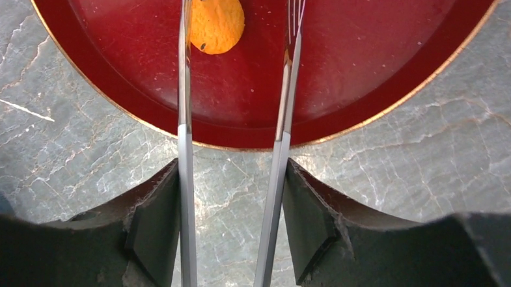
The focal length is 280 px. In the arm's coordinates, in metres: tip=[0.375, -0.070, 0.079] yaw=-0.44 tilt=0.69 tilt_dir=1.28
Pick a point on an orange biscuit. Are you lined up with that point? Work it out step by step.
Orange biscuit: at (217, 10)
Going straight down, the gripper lands at: (241, 144)
Offset right in the picture ~ -0.017 m
Offset up in the picture ~ 0.088 m
Picture right, in the arm's axes = (cos(yaw), sin(yaw)) = (cos(-0.44), sin(-0.44)) = (0.905, -0.426)
Picture up, in the arm's axes = (-sin(yaw), cos(yaw)) = (0.426, 0.905)
Move = offset right * picture right + offset up * picture up = -0.017 * (0.905, -0.426) + 0.088 * (0.426, 0.905) = (0.022, 0.087) m
Goal = tip + move = (0.375, -0.070) + (0.022, 0.087) = (0.397, 0.017) m
Length of the move = sqrt(0.022**2 + 0.087**2) = 0.090 m
Lined up (within 0.02 m)? 0.090 >= 0.02, so no
